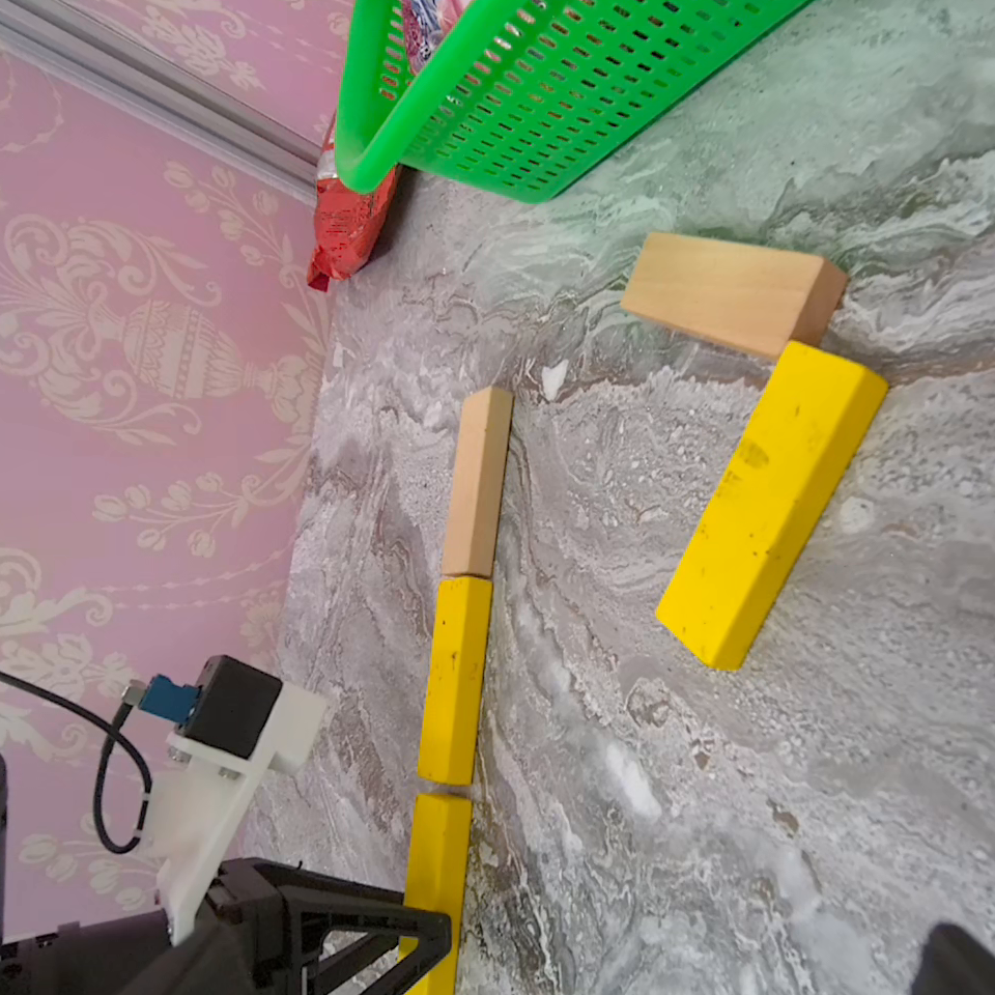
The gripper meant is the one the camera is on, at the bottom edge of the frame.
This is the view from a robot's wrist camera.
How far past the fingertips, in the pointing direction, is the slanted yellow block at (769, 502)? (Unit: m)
0.128
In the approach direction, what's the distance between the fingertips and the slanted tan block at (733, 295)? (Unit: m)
0.180
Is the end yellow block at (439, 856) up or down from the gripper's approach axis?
down
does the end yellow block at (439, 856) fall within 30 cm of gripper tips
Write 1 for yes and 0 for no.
1
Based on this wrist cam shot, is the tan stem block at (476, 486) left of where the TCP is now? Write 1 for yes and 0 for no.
1
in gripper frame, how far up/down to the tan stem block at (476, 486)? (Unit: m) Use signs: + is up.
-0.032
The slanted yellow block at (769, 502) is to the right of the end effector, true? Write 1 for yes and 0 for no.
1
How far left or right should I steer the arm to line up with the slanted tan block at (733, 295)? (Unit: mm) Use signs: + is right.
52
